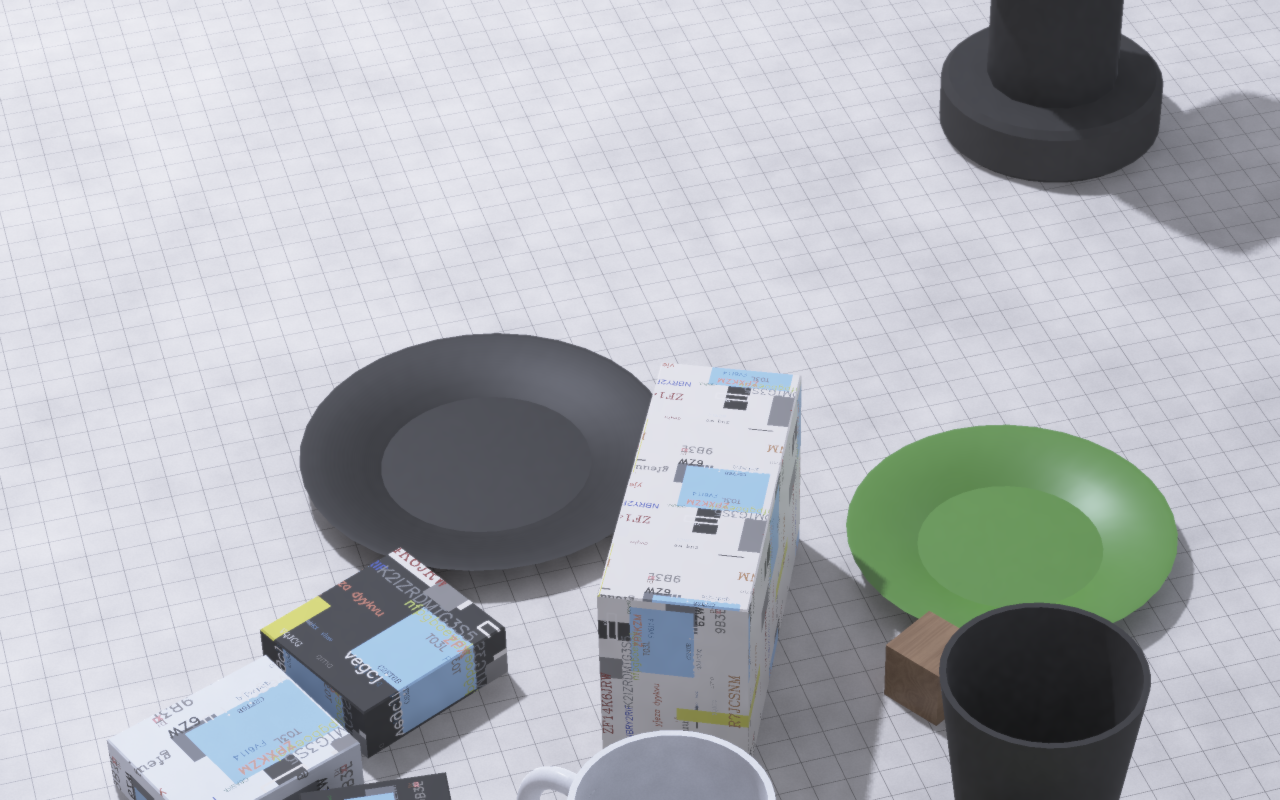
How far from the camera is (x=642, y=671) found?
1.49 meters

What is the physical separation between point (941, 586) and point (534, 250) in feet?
1.15

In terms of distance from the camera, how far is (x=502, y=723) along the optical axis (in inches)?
61.15

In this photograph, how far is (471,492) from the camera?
5.499 ft

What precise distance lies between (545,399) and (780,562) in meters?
0.21

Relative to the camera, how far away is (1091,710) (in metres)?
1.47

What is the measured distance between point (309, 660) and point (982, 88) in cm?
57.3

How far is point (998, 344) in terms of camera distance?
1.77 metres

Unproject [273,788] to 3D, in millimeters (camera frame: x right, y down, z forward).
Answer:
(-162, 172, 1482)

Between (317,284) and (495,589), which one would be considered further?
(317,284)

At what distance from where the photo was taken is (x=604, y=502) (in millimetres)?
1657

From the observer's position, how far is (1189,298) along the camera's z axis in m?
1.79

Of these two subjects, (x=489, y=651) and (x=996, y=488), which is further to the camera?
(x=996, y=488)

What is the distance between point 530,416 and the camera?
1722mm

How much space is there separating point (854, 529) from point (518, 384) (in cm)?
21.0

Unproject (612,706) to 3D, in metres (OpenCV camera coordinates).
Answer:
(-0.012, 0.138, 1.508)

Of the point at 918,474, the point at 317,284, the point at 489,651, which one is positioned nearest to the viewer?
the point at 489,651
